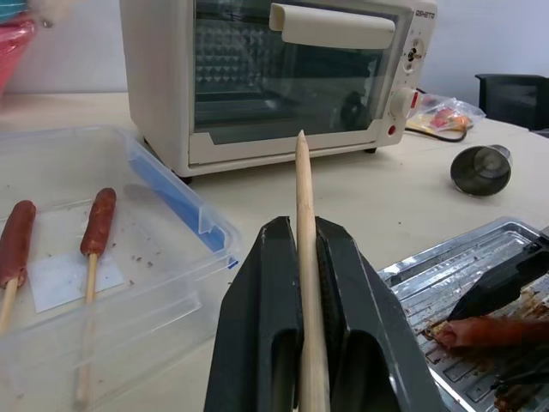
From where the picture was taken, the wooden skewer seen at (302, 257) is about 7.9 centimetres away.
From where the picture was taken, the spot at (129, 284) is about 23.0 centimetres away.
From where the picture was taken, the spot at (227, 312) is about 6.6 centimetres away.
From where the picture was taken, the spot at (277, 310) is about 6.2 centimetres away.
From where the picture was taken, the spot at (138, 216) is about 29.5 centimetres away.
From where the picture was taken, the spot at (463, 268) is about 29.0 centimetres away.
